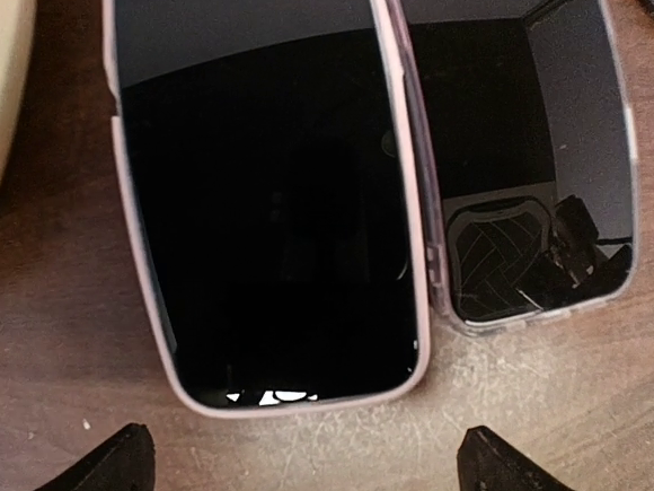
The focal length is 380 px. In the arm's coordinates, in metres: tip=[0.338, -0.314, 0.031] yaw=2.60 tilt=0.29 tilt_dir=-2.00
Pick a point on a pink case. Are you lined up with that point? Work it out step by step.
Pink case: at (271, 200)
Going straight down, the gripper lands at: (309, 413)
Gap right in the image ≈ -0.010 m
Gap up in the image ≈ 0.067 m
Image right, in the arm's axes = (cos(yaw), sin(yaw)) = (cos(2.60), sin(2.60)) = (-0.857, 0.516)
Image up, in the arm's axes = (-sin(yaw), cos(yaw)) = (-0.516, -0.857)
Move = gap right × image right + gap up × image up = -0.010 × (-0.857, 0.516) + 0.067 × (-0.516, -0.857) = (-0.026, -0.063) m
Goal = tip + move = (0.338, -0.314) + (-0.026, -0.063) = (0.312, -0.377) m
Length of the move = √((-0.026)² + (-0.063)²) = 0.068 m
Lined up (within 0.02 m)? 0.068 ≥ 0.02, so no
